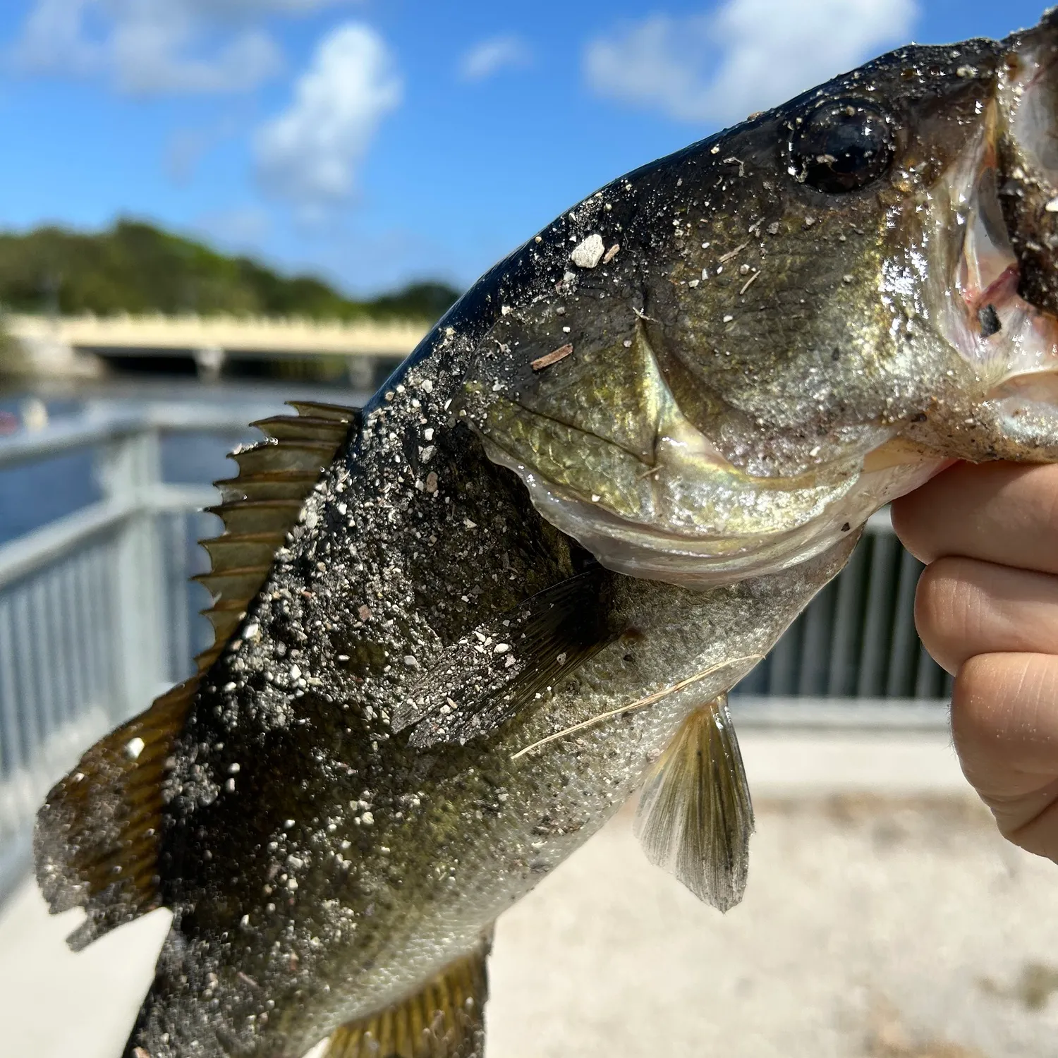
the railing post at 135,569 distance to camera - 4.44m
